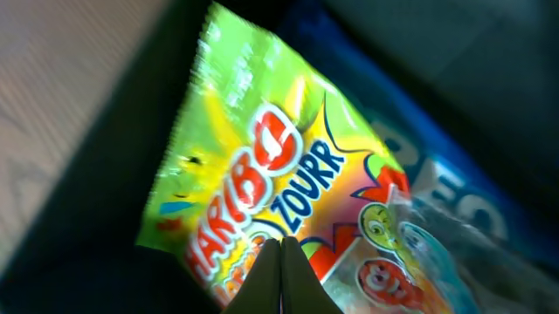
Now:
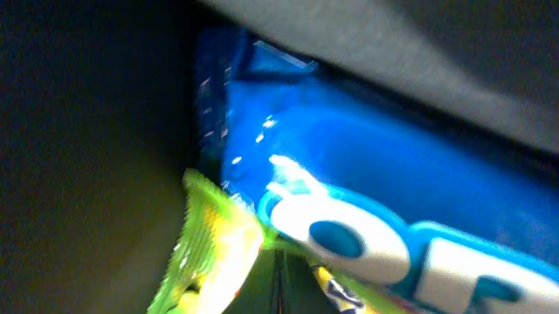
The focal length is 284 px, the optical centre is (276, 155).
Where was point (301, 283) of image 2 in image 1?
on the gripper
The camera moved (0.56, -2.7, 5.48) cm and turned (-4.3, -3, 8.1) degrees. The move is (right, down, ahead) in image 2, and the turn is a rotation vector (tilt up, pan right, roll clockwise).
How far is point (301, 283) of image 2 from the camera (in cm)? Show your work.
Match in image 1: it moves with the camera, so can't triangulate
Depth ~ 6.6 cm
